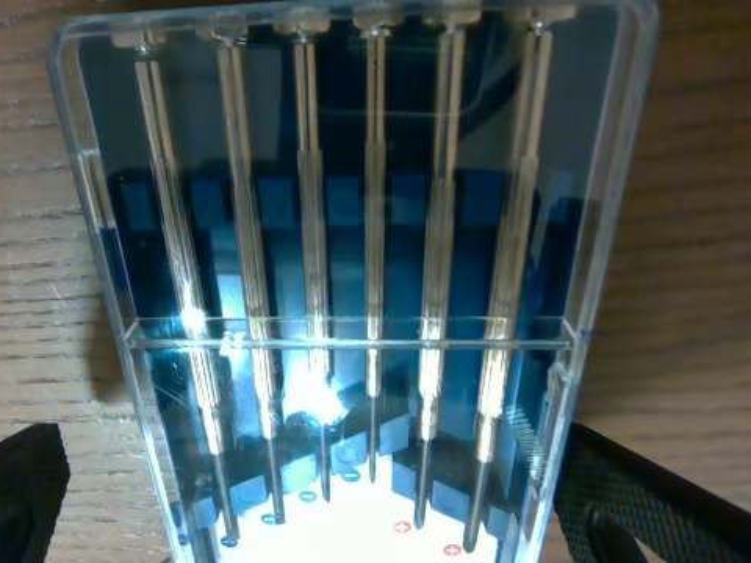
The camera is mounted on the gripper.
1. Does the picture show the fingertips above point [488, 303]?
No.
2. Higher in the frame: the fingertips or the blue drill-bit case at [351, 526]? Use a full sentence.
In the frame, the fingertips appear higher than the blue drill-bit case at [351, 526].
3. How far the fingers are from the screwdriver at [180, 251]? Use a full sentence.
The screwdriver at [180, 251] sits 46 mm from the gripper's fingertips.
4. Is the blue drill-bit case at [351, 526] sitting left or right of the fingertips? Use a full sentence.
With the gripper as reference, the blue drill-bit case at [351, 526] sits to the right.
